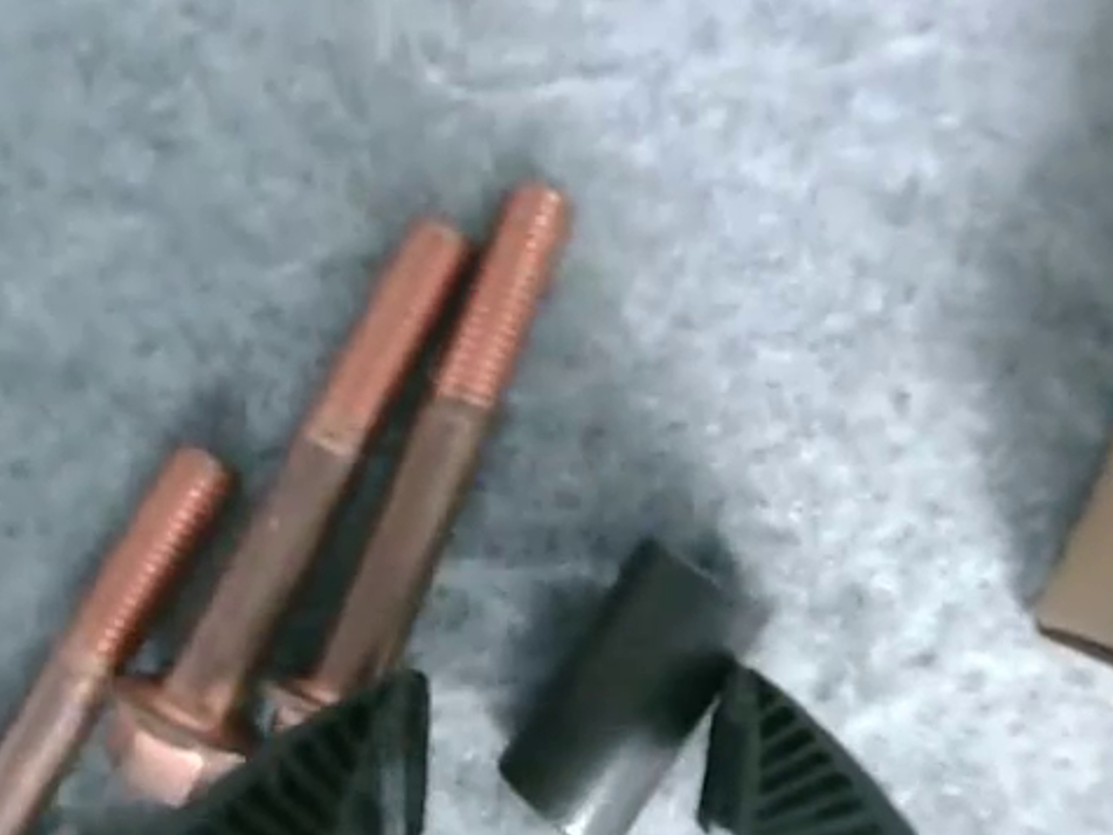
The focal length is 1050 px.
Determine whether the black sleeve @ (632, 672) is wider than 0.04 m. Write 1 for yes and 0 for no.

0

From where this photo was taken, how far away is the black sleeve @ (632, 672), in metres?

0.125 m

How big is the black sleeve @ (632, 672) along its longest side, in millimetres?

35 mm

